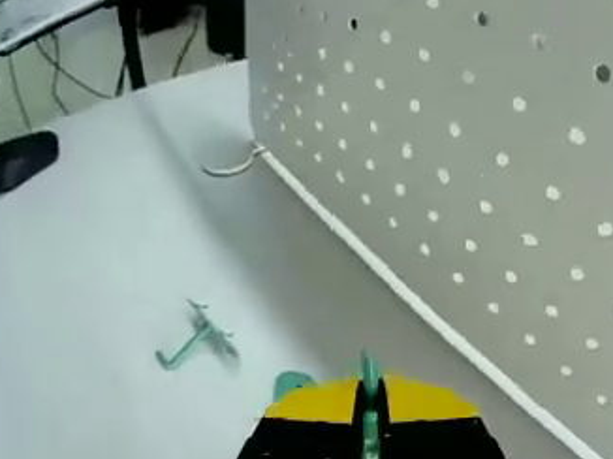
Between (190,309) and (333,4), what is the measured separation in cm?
20.3

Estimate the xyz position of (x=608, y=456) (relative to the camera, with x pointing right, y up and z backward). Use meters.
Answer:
(0.158, -0.134, -0.147)

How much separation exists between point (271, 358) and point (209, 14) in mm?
2691

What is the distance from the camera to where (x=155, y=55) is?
8.800 feet

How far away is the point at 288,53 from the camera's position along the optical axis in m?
0.26

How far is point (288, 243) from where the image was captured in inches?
11.38

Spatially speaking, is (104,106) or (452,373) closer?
(452,373)

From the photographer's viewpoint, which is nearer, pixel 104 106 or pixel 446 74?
pixel 446 74

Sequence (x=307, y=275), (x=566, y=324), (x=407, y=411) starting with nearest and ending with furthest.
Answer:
(x=407, y=411) < (x=566, y=324) < (x=307, y=275)

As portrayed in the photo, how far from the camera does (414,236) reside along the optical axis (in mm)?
221

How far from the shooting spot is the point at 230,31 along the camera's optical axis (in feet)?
7.75

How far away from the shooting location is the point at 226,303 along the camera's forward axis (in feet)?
0.83

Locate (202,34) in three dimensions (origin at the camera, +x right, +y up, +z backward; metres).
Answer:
(-0.905, 1.549, -2.909)

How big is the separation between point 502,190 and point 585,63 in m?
0.07

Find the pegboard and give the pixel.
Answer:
(608, 102)

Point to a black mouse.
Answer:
[21, 160]

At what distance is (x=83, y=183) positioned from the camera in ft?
1.11

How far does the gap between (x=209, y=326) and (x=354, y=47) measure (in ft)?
0.58

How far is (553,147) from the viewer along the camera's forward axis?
12.4 centimetres
